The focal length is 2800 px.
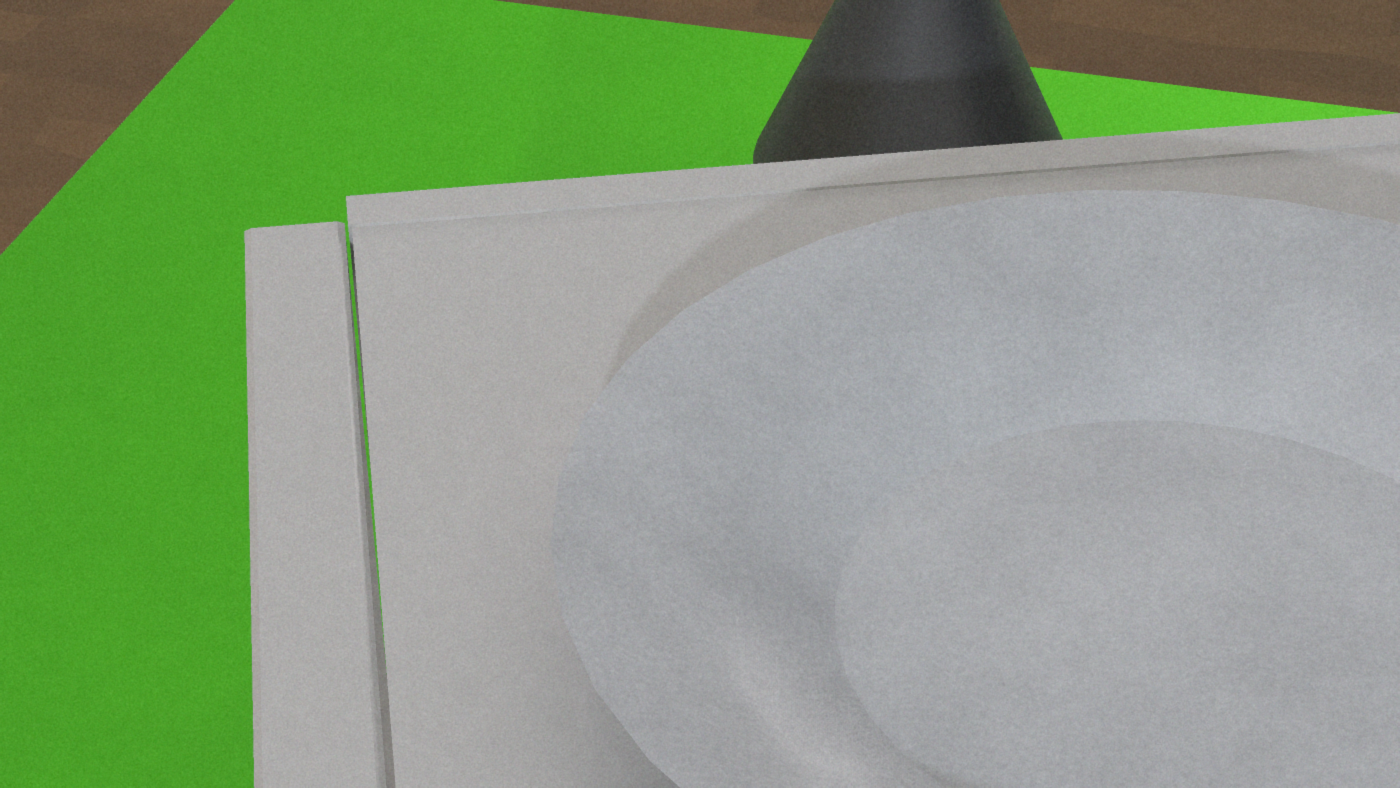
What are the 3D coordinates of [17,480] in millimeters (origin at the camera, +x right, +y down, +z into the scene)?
(-158, 20, 647)

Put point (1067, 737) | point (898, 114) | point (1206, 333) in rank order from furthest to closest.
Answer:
point (898, 114) → point (1206, 333) → point (1067, 737)

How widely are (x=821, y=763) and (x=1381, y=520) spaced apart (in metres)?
0.084

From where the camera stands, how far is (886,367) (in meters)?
0.343

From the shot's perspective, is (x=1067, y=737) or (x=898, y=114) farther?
(x=898, y=114)

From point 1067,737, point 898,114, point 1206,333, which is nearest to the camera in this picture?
point 1067,737

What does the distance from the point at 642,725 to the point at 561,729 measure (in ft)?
0.096

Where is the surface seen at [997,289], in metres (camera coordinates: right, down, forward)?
(0.037, -0.013, 0.352)

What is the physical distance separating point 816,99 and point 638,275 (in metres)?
0.128

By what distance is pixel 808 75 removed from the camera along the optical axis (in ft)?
1.652

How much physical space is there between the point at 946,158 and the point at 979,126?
0.295ft

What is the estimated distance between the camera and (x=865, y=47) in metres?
0.492

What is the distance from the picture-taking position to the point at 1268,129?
0.412 metres

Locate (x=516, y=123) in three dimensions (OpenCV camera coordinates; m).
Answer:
(-0.051, -0.076, 0.783)

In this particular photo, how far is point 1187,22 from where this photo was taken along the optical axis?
269.4 centimetres

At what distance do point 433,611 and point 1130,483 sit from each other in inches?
3.32

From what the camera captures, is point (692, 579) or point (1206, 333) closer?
point (692, 579)

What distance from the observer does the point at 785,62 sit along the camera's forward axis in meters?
0.812

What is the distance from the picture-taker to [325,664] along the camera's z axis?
31.4 cm

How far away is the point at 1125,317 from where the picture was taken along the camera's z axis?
13.83 inches

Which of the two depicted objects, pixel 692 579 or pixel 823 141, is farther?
pixel 823 141

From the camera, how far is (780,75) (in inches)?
31.71

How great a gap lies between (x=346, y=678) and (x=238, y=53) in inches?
20.95
